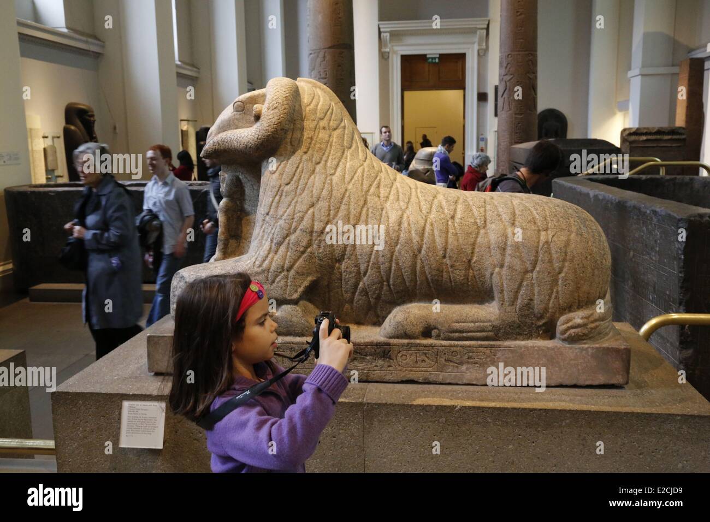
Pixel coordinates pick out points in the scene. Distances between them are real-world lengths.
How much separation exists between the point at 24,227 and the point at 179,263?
326cm

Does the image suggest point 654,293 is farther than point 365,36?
No

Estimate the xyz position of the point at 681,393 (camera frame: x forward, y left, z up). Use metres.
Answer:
(2.53, -1.25, -0.51)

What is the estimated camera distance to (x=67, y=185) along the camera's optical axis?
750 centimetres

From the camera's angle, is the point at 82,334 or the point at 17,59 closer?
the point at 82,334

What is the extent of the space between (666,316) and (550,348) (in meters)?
0.45

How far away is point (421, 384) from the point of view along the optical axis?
2.71 metres

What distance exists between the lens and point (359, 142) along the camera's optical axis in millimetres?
2865

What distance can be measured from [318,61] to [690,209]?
5.32 meters

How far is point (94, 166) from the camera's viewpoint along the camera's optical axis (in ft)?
12.3

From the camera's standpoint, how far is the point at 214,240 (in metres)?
4.50

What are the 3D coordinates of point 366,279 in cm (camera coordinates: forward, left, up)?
(270, -5, -7)

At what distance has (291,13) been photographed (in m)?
18.3

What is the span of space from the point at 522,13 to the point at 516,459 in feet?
27.9

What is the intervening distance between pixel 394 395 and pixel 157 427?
3.10 ft

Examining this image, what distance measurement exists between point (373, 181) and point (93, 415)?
4.91 ft

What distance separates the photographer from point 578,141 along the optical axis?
35.7 feet

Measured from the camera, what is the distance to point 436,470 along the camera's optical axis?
2.55 meters

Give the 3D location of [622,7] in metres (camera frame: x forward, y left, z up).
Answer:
(16.25, -6.55, 6.21)

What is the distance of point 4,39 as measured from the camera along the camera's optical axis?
7207 millimetres
